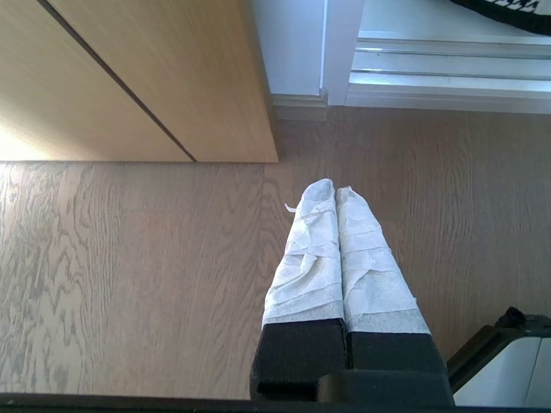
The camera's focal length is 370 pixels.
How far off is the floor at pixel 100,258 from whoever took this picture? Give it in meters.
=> 0.735 m
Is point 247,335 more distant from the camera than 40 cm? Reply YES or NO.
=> YES
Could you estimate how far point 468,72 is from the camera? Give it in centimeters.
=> 68.7 cm
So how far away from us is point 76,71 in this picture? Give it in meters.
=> 0.434 m
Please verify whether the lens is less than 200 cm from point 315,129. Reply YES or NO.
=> YES
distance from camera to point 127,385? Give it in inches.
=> 27.0 in
